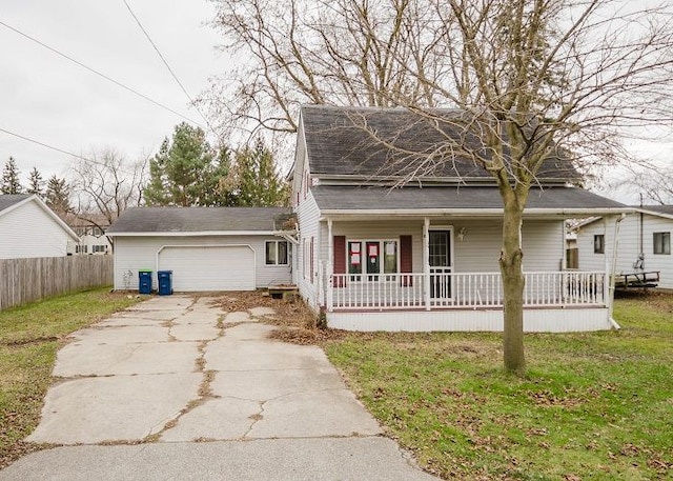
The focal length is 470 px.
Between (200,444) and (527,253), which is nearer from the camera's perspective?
(200,444)

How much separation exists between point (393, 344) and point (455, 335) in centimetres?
198

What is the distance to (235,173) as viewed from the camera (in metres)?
24.4

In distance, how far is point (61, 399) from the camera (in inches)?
244

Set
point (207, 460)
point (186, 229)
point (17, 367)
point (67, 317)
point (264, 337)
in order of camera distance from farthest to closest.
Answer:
1. point (186, 229)
2. point (67, 317)
3. point (264, 337)
4. point (17, 367)
5. point (207, 460)

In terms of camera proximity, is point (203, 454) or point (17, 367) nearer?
point (203, 454)

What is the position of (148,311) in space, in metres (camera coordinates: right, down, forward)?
(-5.93, 2.22, 14.91)

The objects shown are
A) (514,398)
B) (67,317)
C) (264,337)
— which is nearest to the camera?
(514,398)

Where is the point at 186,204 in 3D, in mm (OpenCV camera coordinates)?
(-12097, -2886, 38125)

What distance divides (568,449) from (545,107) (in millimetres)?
4371

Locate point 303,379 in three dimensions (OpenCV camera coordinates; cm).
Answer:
(-51, 212, 721)

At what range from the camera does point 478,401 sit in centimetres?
615

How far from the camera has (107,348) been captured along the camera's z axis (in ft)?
30.6

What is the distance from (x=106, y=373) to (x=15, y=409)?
70.5 inches

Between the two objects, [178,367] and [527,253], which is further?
[527,253]

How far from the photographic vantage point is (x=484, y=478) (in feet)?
13.5

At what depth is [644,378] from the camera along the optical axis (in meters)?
7.37

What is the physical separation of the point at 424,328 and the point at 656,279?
12.4 m

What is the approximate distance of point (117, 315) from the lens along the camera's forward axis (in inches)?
547

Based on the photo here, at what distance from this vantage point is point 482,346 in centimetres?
974

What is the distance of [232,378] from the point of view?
23.7 feet

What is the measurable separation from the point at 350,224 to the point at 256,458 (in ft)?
29.2

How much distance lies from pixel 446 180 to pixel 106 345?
9787mm
